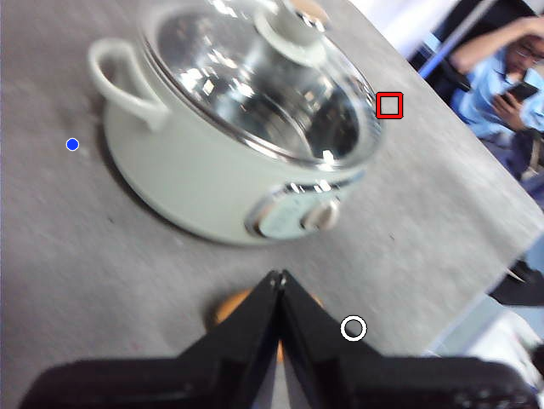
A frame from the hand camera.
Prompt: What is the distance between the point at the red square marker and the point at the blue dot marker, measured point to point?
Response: 57.7 cm

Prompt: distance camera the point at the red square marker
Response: 74.8 cm

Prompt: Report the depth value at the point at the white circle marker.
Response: 39.4 cm

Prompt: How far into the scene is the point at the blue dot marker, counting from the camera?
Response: 35.7 cm

